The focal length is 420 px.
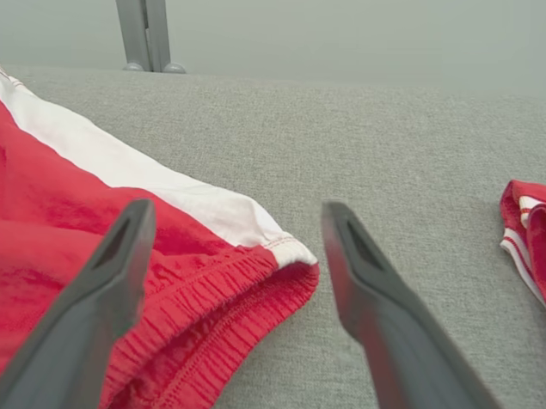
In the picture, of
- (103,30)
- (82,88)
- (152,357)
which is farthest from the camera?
(103,30)

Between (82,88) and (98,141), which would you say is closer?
(98,141)

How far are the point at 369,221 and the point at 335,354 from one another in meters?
0.087

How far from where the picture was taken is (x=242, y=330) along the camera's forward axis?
17.4 cm

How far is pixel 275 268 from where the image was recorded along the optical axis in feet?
0.585

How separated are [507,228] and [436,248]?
1.69 inches

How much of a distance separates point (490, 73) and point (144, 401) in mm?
727

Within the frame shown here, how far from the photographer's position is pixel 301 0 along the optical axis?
623 mm

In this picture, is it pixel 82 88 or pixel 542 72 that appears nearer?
pixel 82 88

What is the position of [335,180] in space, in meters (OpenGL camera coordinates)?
(0.040, 0.016, -0.282)

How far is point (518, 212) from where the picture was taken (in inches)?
10.09

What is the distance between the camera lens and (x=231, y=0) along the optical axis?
0.621 metres

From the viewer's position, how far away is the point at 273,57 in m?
0.683

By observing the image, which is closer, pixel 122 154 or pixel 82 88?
pixel 122 154

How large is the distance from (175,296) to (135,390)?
0.118ft

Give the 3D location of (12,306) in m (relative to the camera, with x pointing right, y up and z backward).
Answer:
(-0.110, -0.044, -0.172)

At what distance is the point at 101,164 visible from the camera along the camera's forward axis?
0.239 m

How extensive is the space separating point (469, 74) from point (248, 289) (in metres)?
0.657

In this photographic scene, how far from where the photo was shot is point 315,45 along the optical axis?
26.26 inches

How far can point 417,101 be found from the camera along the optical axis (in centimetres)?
38.3

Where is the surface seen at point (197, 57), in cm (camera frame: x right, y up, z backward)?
(-12.2, 24.3, -68.2)

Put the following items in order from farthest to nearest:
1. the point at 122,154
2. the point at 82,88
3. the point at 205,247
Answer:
the point at 82,88
the point at 122,154
the point at 205,247

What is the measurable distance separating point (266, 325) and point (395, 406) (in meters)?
0.112
